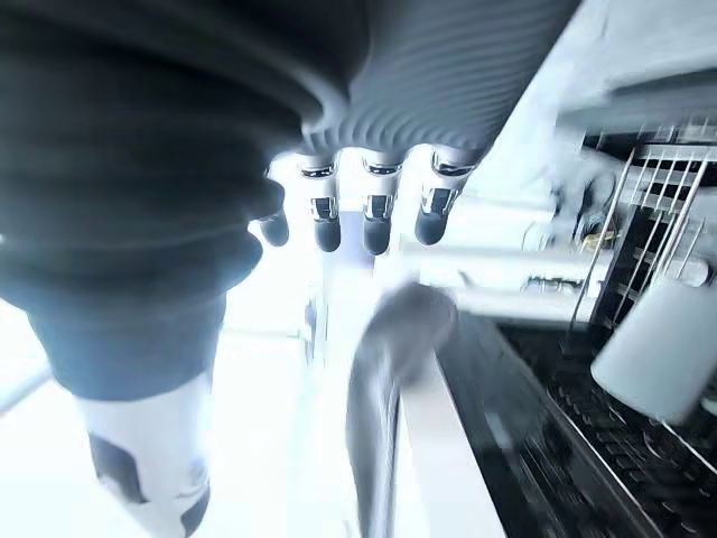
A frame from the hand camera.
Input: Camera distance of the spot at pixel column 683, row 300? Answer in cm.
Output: 29.0
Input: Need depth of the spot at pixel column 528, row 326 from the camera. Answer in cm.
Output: 47.1
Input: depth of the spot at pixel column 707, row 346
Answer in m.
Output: 0.286
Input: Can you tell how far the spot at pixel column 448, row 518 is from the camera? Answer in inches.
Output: 7.4
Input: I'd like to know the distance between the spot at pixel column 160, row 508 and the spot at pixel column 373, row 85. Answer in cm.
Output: 9.6
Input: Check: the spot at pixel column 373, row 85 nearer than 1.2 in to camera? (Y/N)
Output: N
